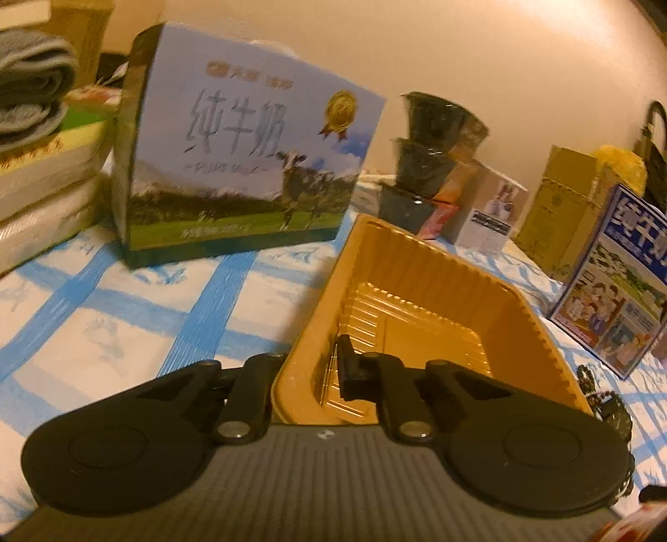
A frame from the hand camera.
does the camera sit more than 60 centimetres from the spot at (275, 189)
no
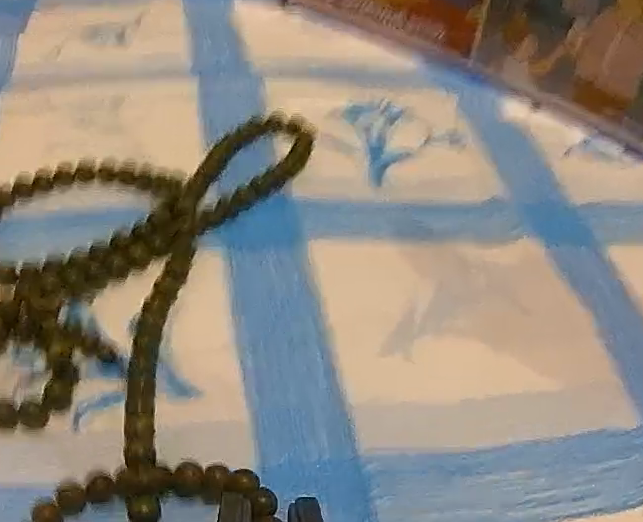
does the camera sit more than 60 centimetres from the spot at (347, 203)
no
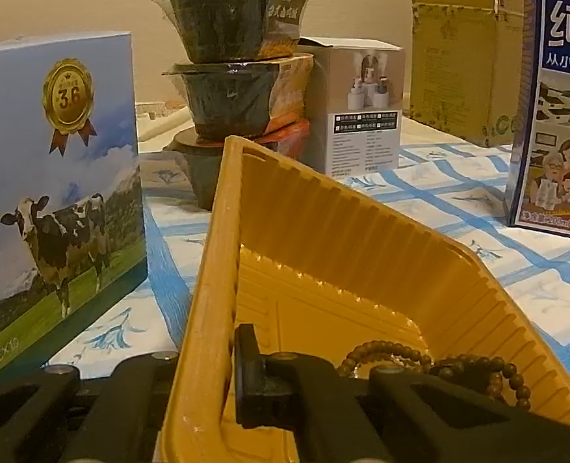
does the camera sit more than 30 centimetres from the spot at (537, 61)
yes
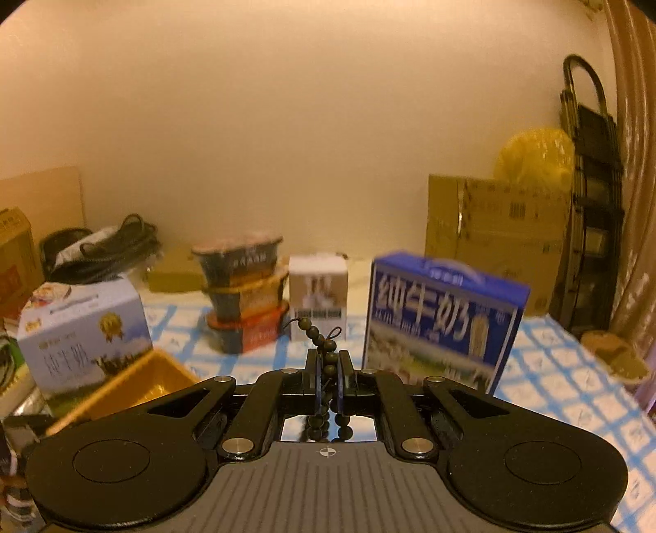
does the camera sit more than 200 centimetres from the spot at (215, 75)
no
